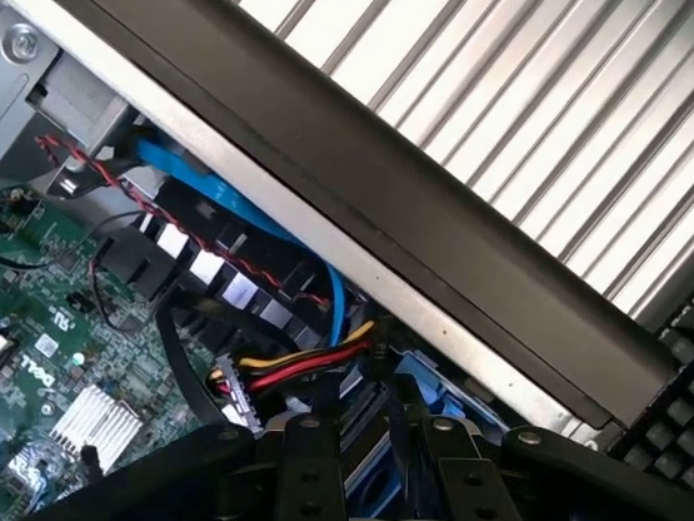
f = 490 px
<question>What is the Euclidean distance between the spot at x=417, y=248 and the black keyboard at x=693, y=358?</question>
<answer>24.7 cm</answer>
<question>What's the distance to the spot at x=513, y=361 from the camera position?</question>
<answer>16.4 cm</answer>
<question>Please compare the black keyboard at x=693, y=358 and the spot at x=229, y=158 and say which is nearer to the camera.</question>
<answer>the spot at x=229, y=158</answer>
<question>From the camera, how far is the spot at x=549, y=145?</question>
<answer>33.7 cm</answer>
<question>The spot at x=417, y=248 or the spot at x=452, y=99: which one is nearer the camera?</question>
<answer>the spot at x=417, y=248</answer>
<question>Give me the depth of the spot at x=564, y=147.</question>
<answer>33.7 cm</answer>
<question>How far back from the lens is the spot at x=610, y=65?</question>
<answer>33.5 cm</answer>
